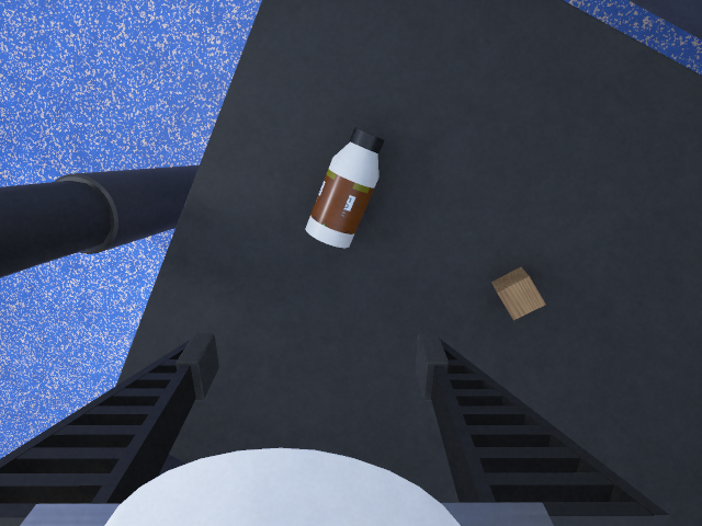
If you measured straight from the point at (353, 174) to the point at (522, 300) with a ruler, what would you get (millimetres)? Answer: Around 198mm.
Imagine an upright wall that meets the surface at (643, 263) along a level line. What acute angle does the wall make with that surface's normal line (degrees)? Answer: Around 0 deg.
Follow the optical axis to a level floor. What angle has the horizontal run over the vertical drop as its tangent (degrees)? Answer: Around 18 deg.
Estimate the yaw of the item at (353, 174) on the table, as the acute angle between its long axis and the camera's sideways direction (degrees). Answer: Around 67 deg.
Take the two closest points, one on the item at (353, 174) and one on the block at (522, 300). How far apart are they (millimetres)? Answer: Around 147mm.
